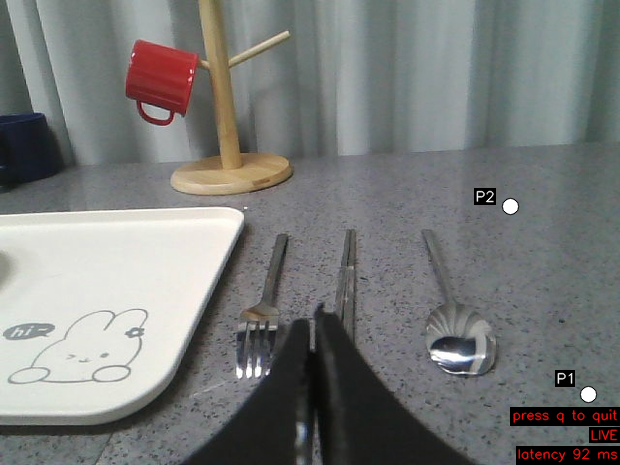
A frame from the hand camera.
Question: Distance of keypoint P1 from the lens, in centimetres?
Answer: 23.0 centimetres

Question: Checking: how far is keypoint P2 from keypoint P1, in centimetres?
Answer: 25.2 centimetres

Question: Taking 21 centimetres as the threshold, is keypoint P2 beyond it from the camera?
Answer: yes

